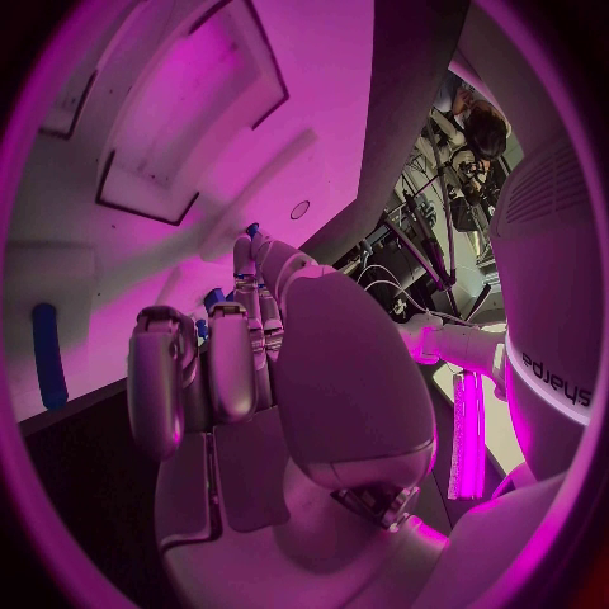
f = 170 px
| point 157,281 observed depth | 10.6 cm. |
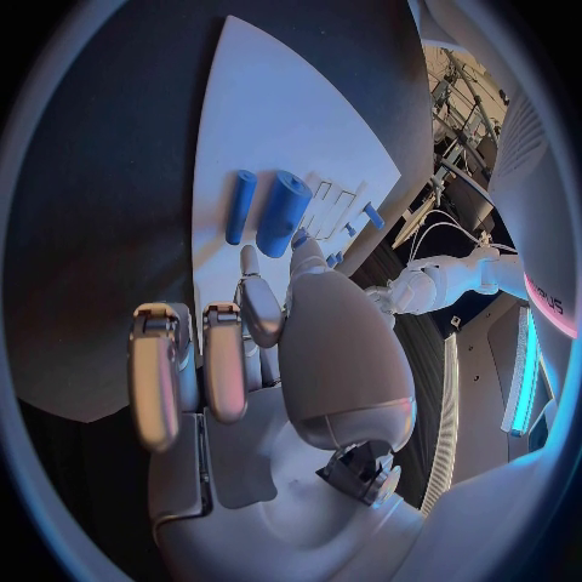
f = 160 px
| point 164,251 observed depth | 11.1 cm. |
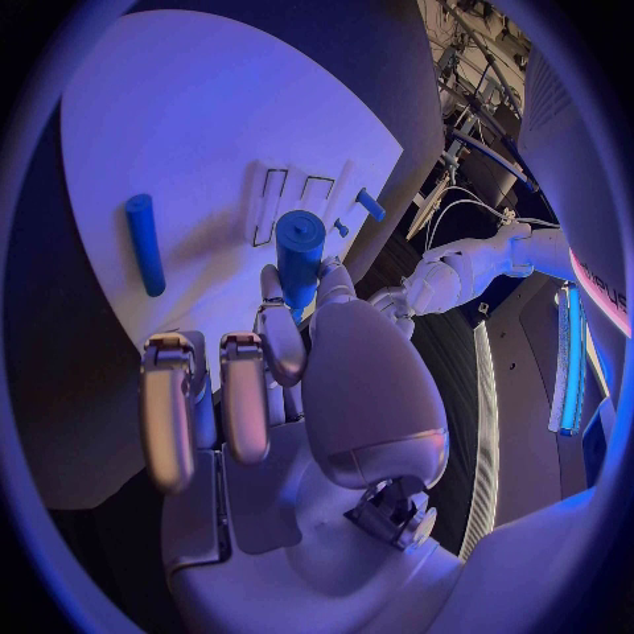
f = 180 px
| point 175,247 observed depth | 9.6 cm. |
